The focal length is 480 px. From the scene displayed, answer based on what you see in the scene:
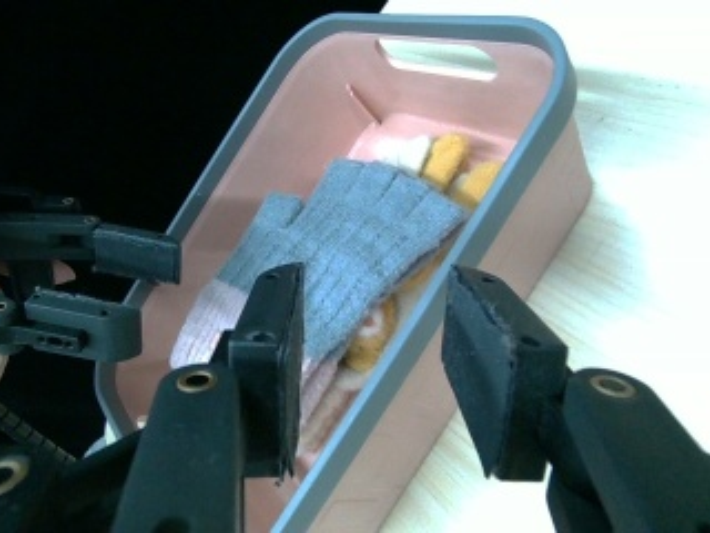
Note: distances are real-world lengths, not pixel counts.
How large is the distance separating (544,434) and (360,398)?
0.108 m

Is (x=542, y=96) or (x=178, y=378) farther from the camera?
(x=542, y=96)

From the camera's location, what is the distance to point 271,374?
2.75 inches

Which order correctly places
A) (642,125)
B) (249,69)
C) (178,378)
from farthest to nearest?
(249,69), (642,125), (178,378)

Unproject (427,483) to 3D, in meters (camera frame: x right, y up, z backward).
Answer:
(0.035, -0.107, -0.241)

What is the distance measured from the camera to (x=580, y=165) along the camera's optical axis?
225mm

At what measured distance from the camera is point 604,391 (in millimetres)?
67

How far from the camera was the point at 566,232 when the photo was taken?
245 mm

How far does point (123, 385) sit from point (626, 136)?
0.315 metres

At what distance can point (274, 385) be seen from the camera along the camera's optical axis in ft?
0.231

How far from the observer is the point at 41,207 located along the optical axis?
0.226 metres

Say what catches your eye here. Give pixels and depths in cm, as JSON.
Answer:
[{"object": "pink cuff", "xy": [205, 320], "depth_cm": 24.8}]

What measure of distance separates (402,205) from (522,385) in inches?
7.14

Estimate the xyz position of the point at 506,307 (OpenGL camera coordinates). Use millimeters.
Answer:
(25, -7, -82)

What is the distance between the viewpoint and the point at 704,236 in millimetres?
215

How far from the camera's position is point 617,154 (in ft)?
0.823

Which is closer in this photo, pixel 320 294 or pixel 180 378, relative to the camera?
pixel 180 378

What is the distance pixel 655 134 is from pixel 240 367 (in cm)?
25.2
